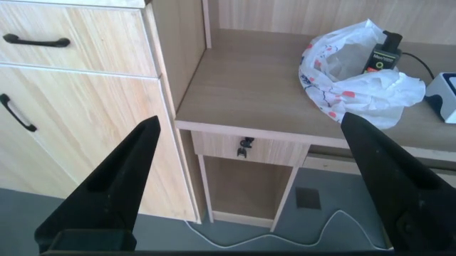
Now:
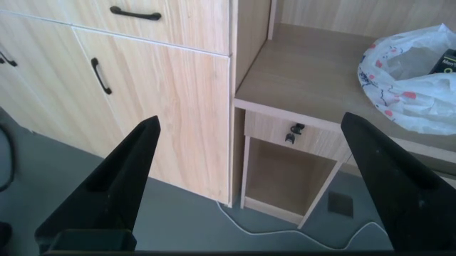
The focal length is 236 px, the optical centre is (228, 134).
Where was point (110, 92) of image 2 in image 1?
[34, 129]
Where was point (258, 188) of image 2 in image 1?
[224, 201]
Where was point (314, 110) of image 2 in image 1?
[261, 121]
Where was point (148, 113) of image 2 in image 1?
[85, 144]
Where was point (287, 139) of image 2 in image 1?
[239, 153]
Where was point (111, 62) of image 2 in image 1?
[25, 96]
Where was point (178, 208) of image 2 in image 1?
[144, 235]
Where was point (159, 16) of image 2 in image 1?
[67, 41]
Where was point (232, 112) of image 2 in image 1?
[177, 134]
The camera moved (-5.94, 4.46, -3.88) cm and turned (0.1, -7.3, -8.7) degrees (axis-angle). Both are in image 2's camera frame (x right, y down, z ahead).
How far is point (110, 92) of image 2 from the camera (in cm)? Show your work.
In image 1: (34, 129)
Lens distortion: small
With the camera's turn undone = (34, 129) rotated by (-0.1, 7.3, 8.7) degrees = (82, 105)
Shift in x = 82 − 110 = -28 px
Pixels from centre = 82 − 228 = -146 px
Depth = (focal length × move right − pixels from centre × move ahead) ÷ shift = (236 × (-5.94) − (-146) × (-3.88)) ÷ (-28) = (-1401.84 − 566.48) ÷ (-28) = -1968.32 ÷ (-28) = 70.3 cm
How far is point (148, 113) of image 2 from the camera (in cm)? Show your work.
In image 1: (85, 144)
Lens distortion: small
With the camera's turn undone = (85, 144) rotated by (-0.1, 7.3, 8.7) degrees = (123, 126)
Shift in x = 123 − 148 = -25 px
Pixels from centre = 123 − 228 = -105 px
Depth = (focal length × move right − pixels from centre × move ahead) ÷ shift = (236 × (-5.94) − (-105) × (-3.88)) ÷ (-25) = (-1401.84 − 407.4) ÷ (-25) = -1809.24 ÷ (-25) = 72.4 cm
